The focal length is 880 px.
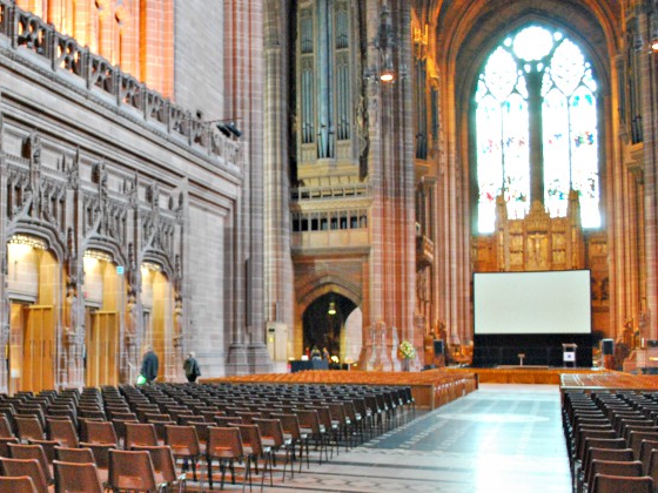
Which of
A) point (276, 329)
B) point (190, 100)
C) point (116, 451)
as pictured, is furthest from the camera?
point (276, 329)

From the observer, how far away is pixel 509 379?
3903 centimetres

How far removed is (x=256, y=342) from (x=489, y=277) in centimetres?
1942

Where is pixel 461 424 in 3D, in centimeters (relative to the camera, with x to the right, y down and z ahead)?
(283, 381, 1890)

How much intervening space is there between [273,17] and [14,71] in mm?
24616

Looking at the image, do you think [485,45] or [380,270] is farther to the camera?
[485,45]

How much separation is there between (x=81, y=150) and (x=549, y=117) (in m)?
43.7

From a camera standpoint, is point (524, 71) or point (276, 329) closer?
point (276, 329)

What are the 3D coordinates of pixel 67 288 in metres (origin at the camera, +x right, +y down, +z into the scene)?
(-6.11, 0.97, 20.49)

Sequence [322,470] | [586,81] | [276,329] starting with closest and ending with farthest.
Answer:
[322,470]
[276,329]
[586,81]

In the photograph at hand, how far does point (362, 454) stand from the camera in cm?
1382

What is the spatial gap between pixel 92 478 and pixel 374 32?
116ft

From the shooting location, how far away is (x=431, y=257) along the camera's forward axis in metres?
47.6

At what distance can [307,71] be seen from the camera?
41.9 m

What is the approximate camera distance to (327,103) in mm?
41347

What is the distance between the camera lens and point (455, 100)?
58.5m

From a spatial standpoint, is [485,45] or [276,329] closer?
[276,329]

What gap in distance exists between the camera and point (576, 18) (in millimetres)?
57430

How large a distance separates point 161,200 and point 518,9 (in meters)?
40.3

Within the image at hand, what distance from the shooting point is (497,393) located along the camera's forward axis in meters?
30.5

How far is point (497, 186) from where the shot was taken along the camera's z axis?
196ft

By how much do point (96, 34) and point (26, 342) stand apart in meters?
9.89

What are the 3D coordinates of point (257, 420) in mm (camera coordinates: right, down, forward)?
(-919, 2256, 11378)
